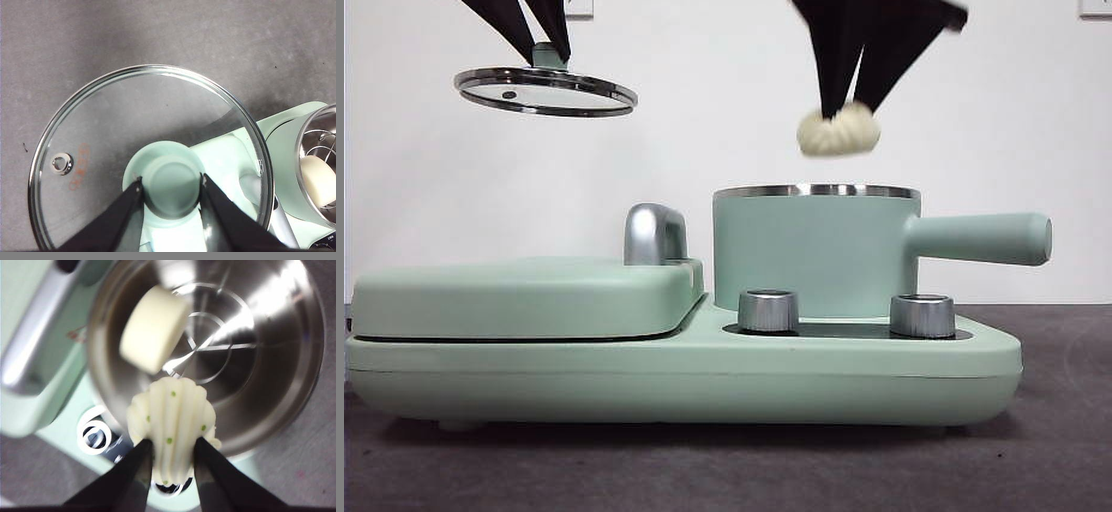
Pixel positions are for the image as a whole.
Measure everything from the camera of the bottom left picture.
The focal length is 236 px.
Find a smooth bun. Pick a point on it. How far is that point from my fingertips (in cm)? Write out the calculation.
Where the fingertips would meet: pixel (174, 441), depth ≈ 12.3 cm
Smooth bun: pixel (154, 328), depth ≈ 16.5 cm
Forward = object depth - fingertip depth = 16.5 - 12.3 = 4.2 cm
Right of the fingertips ≈ -1.3 cm
Down from the fingertips ≈ -6.9 cm
Straight-line distance = √(forward² + right² + down²) = √(4.2² + (-1.3)² + (-6.9)²) = 8.2 cm
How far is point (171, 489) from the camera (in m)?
0.239
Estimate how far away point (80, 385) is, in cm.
25.0
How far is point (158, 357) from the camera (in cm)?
17.4
